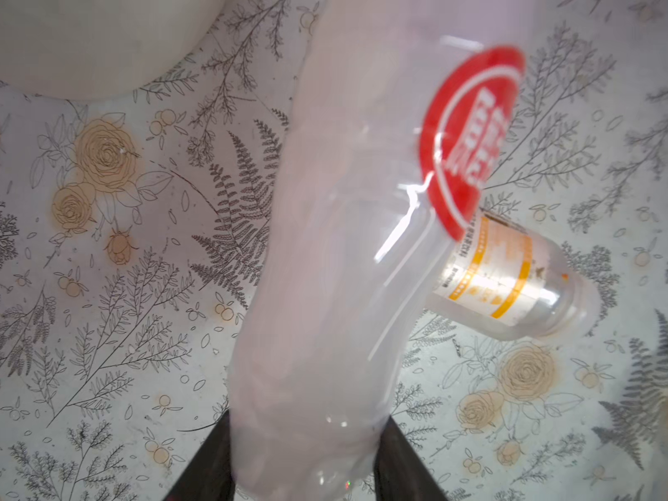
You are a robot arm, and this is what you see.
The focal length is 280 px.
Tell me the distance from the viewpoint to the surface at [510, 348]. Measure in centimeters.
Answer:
20.2 cm.
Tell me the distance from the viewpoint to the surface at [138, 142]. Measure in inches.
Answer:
6.8 in.
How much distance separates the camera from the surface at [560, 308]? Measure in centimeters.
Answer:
14.3 cm.
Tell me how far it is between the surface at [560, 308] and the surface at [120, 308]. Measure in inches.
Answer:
10.2 in.
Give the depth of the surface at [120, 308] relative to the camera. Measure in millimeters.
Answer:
182 mm.
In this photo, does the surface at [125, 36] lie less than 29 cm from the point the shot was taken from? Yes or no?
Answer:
Yes.
